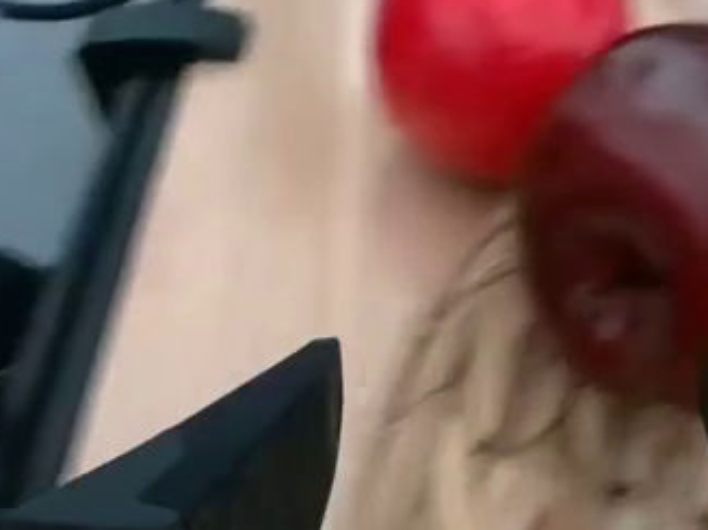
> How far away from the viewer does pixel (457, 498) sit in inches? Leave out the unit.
5.7
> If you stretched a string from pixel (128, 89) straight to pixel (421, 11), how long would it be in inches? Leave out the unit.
5.0
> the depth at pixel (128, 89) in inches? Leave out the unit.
10.4
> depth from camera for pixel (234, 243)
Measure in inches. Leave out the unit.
8.3
